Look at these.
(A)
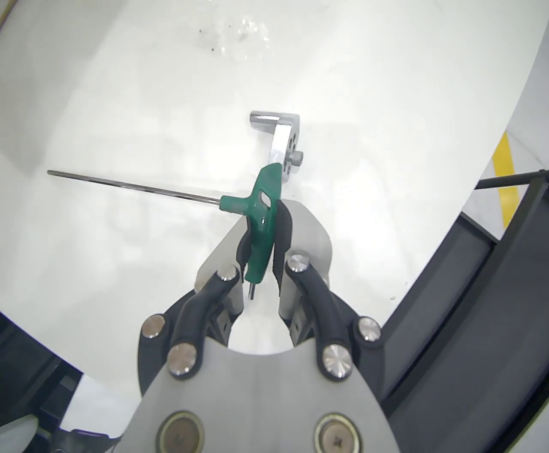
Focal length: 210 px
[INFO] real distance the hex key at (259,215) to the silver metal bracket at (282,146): 4.4 cm
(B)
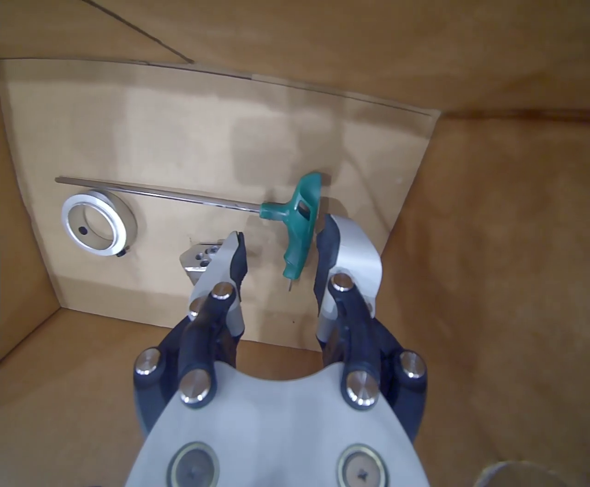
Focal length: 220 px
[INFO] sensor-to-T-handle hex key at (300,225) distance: 13.9 cm
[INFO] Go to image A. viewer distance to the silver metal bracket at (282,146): 12.2 cm
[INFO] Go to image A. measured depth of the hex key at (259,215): 12.1 cm
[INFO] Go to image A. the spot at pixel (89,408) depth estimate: 41.1 cm
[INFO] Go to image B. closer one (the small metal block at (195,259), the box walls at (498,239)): the box walls
